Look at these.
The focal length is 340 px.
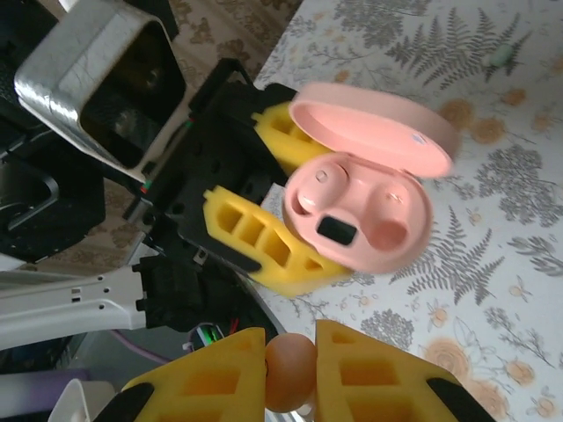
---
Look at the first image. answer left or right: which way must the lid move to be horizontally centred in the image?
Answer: Left
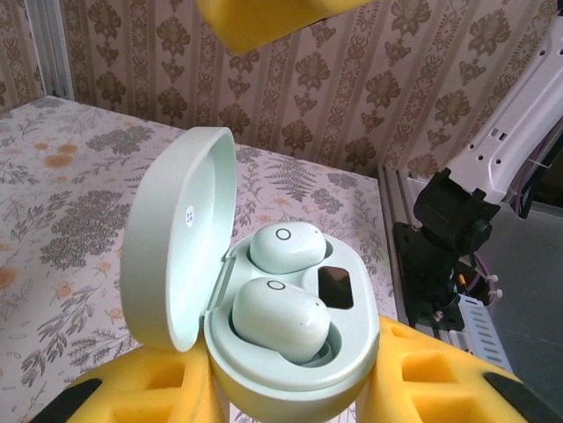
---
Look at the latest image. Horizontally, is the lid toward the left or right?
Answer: Left
